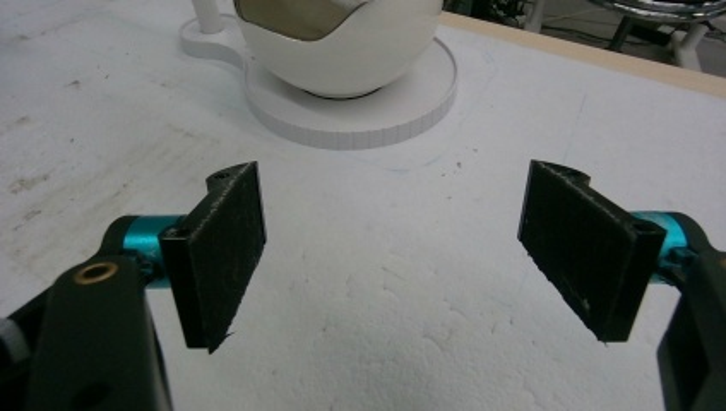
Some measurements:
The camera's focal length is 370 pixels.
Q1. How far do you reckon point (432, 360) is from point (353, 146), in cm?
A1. 14 cm

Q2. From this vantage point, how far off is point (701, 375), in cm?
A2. 6 cm

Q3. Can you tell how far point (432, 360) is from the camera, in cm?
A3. 16 cm

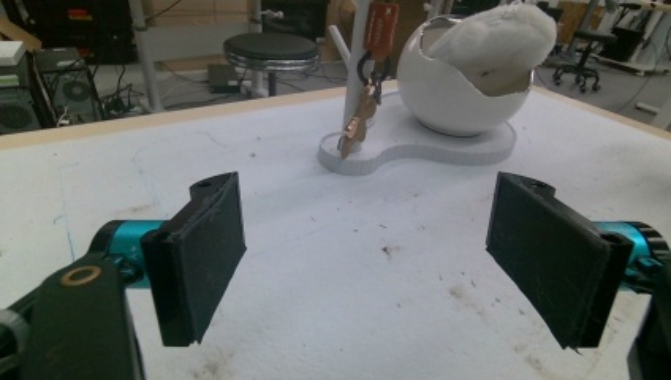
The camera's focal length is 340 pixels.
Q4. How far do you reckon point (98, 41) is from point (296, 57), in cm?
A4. 191 cm

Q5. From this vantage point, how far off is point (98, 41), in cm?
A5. 222 cm

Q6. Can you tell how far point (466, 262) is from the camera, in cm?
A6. 23 cm

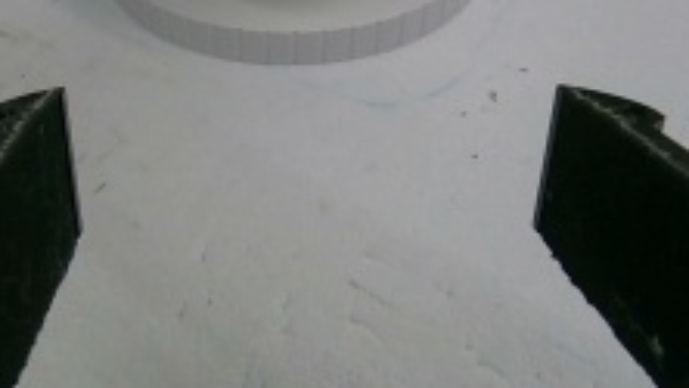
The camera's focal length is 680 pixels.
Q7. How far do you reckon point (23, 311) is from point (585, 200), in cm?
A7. 8 cm

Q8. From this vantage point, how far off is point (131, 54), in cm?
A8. 24 cm

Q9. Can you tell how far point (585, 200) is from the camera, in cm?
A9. 11 cm

